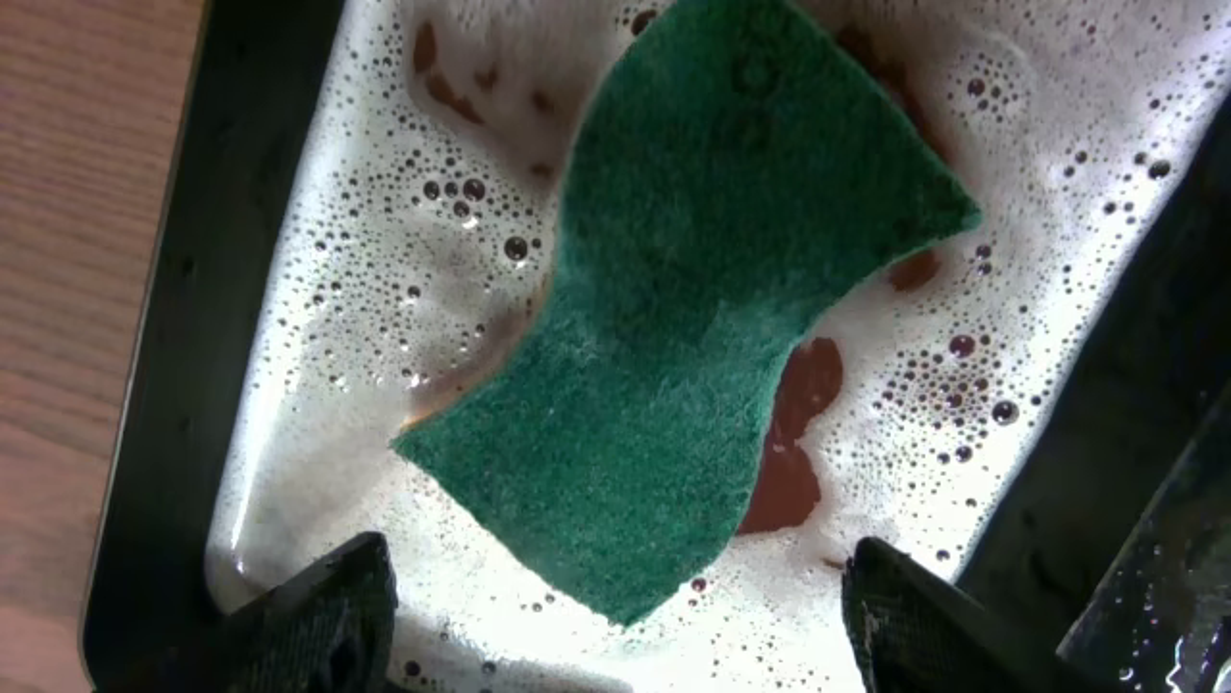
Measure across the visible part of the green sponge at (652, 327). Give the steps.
Actual size: about 11.1 cm
Edge pixels: (493, 533), (858, 63)
Size in the image = sqrt((858 - 493)^2 + (533 - 63)^2) = 595 px
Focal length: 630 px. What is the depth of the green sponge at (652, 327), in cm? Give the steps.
Depth = focal length * actual size / size in the image = 630 * 11.1 / 595 = 11.8 cm
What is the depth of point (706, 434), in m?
0.126
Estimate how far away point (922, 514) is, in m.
0.151
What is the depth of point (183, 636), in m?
0.145
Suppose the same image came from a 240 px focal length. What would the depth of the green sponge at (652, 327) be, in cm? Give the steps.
Depth = focal length * actual size / size in the image = 240 * 11.1 / 595 = 4.5 cm
